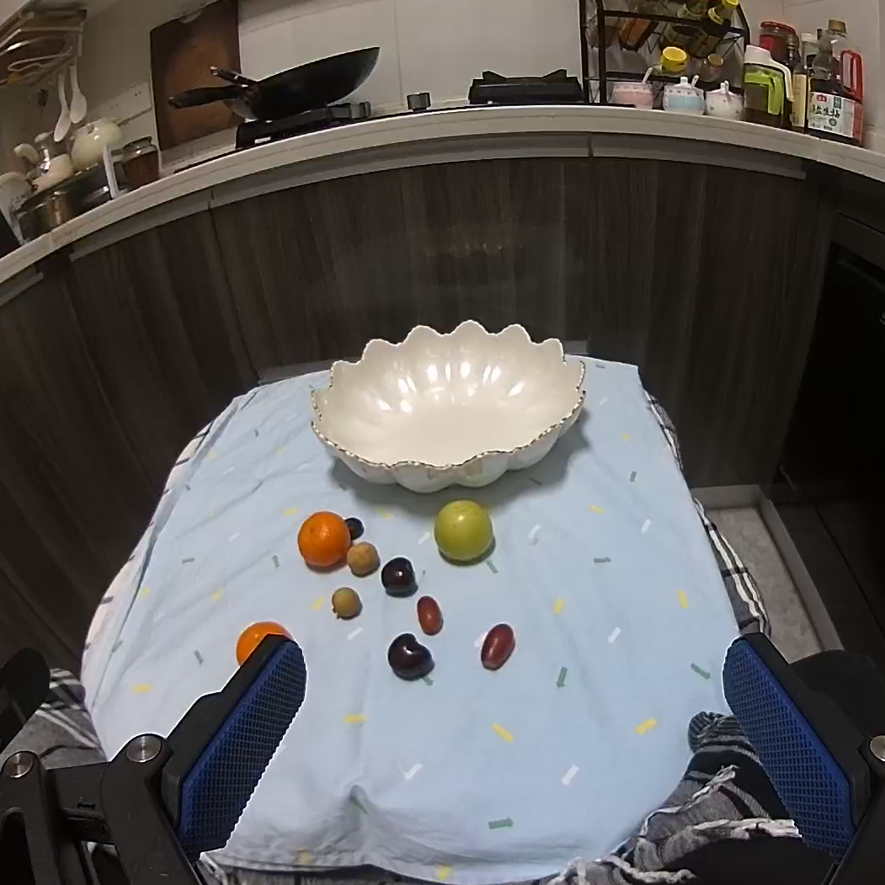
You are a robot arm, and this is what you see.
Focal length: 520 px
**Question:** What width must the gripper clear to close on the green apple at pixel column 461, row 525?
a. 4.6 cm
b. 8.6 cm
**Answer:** a

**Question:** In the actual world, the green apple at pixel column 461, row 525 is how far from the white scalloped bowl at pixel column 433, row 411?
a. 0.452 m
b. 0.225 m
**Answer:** b

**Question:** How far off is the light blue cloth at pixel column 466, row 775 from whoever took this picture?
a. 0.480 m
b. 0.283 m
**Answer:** b

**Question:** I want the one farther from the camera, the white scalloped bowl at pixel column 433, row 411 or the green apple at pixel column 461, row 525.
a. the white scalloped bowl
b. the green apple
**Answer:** a

